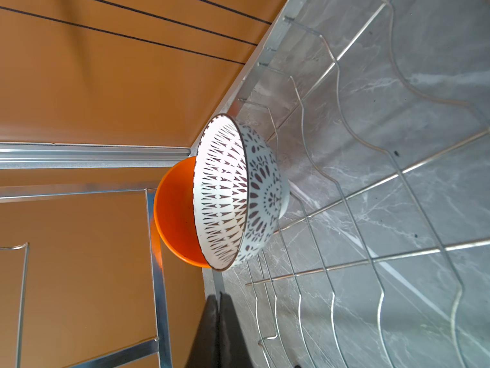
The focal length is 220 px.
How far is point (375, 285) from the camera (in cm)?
17.1
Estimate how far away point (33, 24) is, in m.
0.26
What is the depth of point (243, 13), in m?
0.28
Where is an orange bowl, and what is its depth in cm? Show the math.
Location: (173, 214)
Endpoints: (172, 167), (184, 261)
Size in the image = sqrt((184 - 172)**2 + (261 - 167)**2) = 95 px
Real size ~ 9.7 cm
Depth = focal length * real size / size in the image = 220 * 9.7 / 95 = 22.5 cm
